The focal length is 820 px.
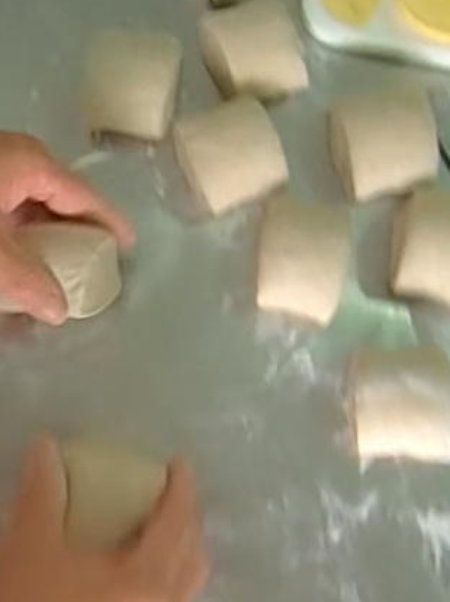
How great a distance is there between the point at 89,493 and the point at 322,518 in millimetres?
153

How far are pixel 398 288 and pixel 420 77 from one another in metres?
0.15

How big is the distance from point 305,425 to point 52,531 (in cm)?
17.7

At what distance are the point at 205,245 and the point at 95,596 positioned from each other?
230 millimetres

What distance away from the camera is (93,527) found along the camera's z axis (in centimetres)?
37.5

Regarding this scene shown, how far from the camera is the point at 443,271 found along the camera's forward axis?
490 mm

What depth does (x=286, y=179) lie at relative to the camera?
0.51 meters

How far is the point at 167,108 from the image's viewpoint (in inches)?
19.90

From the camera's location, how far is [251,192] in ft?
1.64

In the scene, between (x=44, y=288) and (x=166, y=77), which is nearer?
(x=44, y=288)

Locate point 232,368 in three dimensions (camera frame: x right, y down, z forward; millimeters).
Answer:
(5, 40, 500)

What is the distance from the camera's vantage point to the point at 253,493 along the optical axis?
479mm

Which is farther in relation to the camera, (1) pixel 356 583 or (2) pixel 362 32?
(2) pixel 362 32

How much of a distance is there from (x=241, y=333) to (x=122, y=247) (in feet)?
0.30

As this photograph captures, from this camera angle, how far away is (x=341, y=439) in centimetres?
48.8

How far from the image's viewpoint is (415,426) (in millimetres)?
458

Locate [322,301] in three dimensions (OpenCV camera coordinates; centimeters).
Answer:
(5.7, 0.0, 48.4)

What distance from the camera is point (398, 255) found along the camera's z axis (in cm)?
49.7

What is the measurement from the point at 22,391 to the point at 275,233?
177 millimetres

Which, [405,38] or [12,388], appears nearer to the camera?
[12,388]

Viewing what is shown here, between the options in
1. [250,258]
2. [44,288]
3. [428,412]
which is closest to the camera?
[44,288]

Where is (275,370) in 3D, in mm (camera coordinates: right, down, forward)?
(30, 41, 498)

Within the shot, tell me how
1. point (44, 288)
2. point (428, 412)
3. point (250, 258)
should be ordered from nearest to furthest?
point (44, 288)
point (428, 412)
point (250, 258)
